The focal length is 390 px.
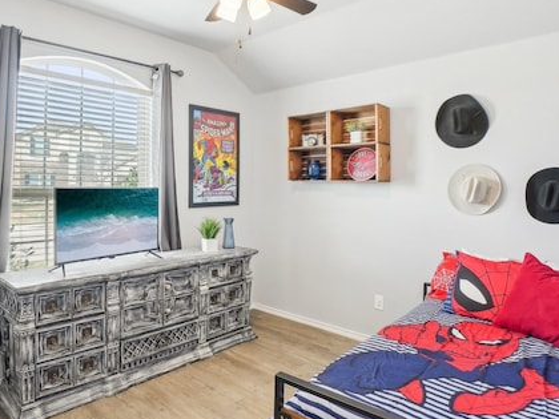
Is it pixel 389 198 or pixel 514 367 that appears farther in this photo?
pixel 389 198

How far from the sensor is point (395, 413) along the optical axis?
1.48 metres

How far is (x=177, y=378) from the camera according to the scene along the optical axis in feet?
9.02

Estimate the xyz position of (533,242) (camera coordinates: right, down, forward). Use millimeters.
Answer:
(1695, 218, 2879)

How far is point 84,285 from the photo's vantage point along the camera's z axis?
236 centimetres

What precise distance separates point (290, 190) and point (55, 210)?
2337 millimetres

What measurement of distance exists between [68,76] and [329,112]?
7.19 ft

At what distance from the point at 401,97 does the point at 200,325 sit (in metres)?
2.50

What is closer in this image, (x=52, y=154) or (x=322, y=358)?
(x=52, y=154)

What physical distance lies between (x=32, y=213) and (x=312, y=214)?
97.8 inches

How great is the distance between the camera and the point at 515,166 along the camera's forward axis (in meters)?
2.91

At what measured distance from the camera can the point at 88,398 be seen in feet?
7.76

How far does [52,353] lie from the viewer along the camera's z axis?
2244mm

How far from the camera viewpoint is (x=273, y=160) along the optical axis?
13.8 ft

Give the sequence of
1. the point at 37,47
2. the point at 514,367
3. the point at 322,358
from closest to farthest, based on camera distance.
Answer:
the point at 514,367, the point at 37,47, the point at 322,358

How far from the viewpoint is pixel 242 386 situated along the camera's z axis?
2.71 meters

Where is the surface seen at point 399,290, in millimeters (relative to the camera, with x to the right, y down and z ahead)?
(982, 672, 3434)

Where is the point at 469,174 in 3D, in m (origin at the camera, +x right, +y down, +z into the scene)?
(1.39, -0.26, 3.07)

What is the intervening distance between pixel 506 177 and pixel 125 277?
9.01 ft

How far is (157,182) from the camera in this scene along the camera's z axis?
3316mm

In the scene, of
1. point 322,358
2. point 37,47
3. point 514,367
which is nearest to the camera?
point 514,367

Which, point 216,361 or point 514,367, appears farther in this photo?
point 216,361

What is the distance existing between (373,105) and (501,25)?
101 cm
